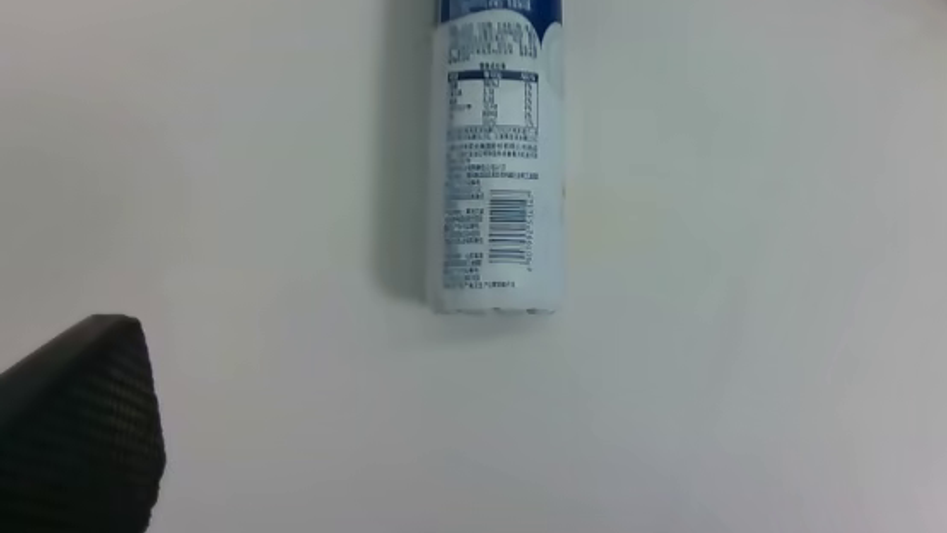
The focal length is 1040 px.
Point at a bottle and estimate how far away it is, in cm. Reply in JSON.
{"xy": [496, 123], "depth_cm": 35.2}
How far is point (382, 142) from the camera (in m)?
0.40
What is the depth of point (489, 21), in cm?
35.6
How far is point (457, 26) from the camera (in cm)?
35.9
